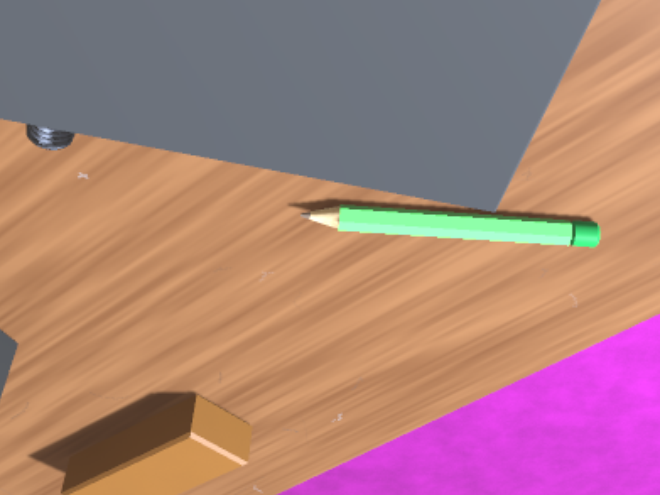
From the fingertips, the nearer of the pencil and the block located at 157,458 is the pencil.
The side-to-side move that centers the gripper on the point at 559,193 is 3.3 cm to the right.
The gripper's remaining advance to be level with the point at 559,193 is 17.5 cm.
